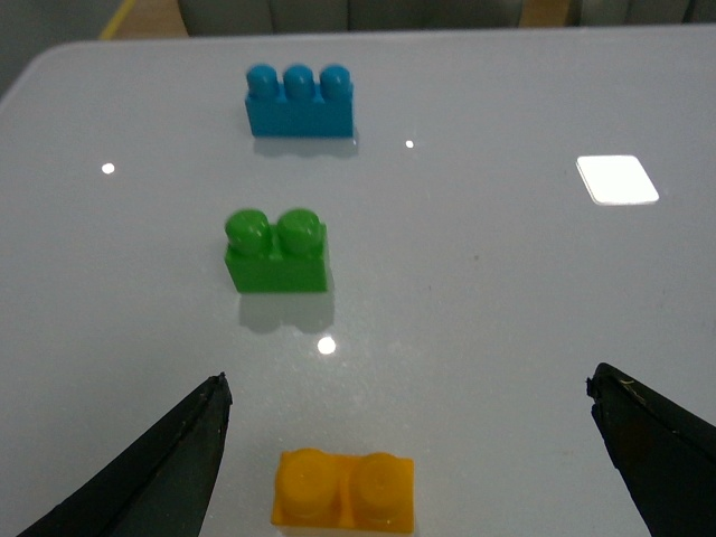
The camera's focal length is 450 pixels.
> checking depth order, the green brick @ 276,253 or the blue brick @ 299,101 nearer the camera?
the green brick
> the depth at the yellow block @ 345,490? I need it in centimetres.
19.0 cm
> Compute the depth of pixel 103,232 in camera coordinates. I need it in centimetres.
35.7 cm
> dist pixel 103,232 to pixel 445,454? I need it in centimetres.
30.7 cm
